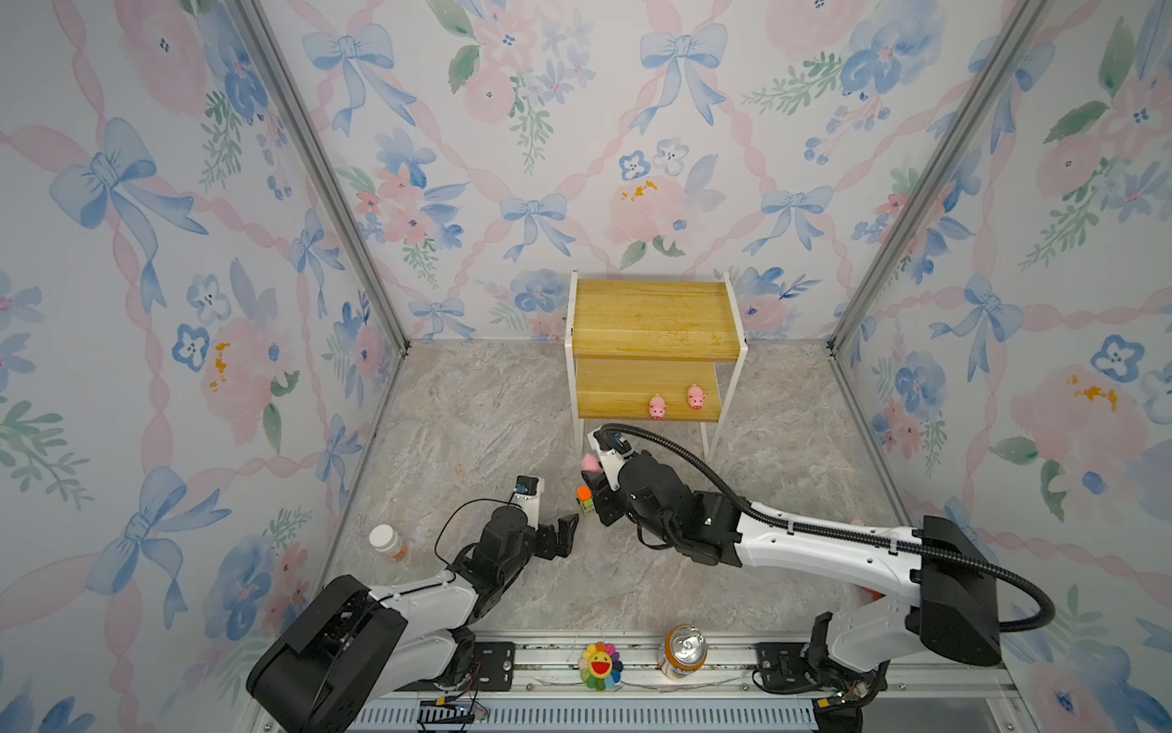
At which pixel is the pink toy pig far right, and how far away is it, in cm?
(696, 395), 88.3 cm
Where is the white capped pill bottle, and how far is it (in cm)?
(384, 537), 81.9 cm
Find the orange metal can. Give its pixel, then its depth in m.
(683, 649), 0.676 m
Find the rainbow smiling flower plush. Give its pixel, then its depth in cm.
(601, 665), 75.3 cm
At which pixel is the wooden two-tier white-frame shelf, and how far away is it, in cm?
(641, 350), 75.9 cm
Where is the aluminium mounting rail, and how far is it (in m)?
(564, 681), 0.747 m
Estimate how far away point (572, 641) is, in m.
0.787
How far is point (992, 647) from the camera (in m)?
0.420
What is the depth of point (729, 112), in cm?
82.8
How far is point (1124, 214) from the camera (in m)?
0.583
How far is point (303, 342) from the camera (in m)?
0.851
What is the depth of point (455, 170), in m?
0.907
